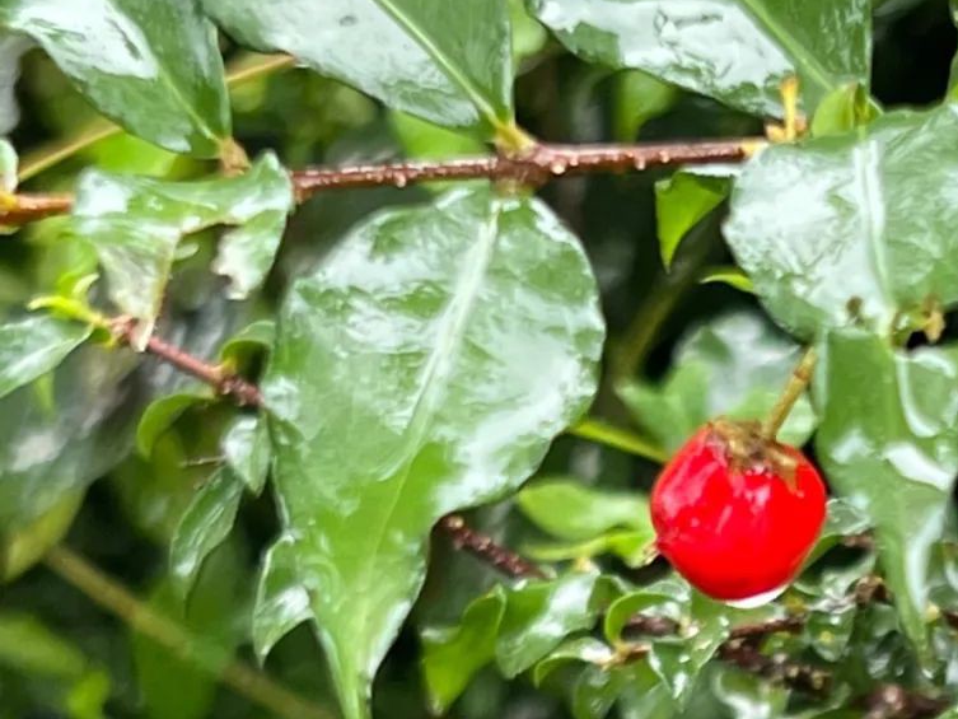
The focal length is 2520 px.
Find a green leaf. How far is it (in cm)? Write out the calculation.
Position in the image: (417, 400)
Edges: (346, 718), (505, 201)
Size in the image = √((505 - 346)² + (718 - 201)²) = 541 px
True size ≈ 4.2 cm
Distance = focal length · true size / size in the image = 2520 · 4.2 / 541 = 19.6 cm
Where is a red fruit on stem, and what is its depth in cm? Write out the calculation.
Position in the image: (738, 512)
Edges: (725, 421), (751, 603)
Size in the image = √((751 - 725)² + (603 - 421)²) = 184 px
True size ≈ 1.6 cm
Distance = focal length · true size / size in the image = 2520 · 1.6 / 184 = 21.9 cm
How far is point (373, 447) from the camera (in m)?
0.19
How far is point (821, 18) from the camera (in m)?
0.20
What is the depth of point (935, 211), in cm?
18.2
